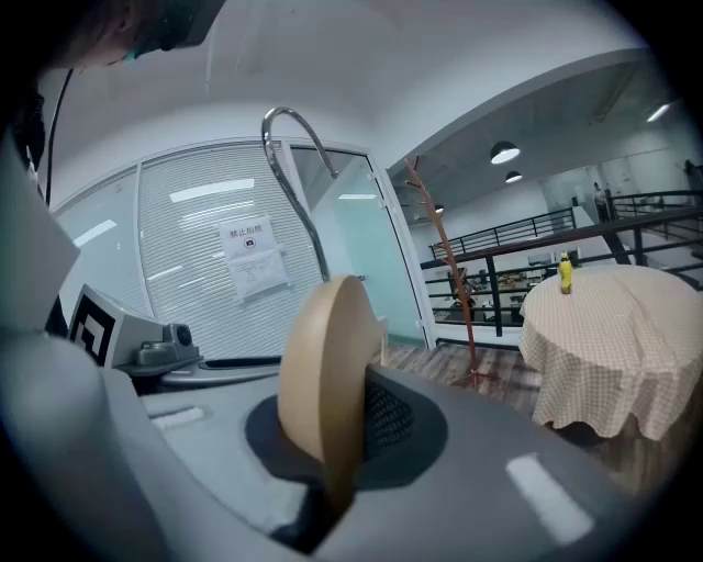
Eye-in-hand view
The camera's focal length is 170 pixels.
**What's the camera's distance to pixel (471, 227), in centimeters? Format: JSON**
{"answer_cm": 597}

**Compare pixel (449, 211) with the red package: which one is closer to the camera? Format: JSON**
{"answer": null}

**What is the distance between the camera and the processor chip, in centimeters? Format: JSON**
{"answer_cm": null}

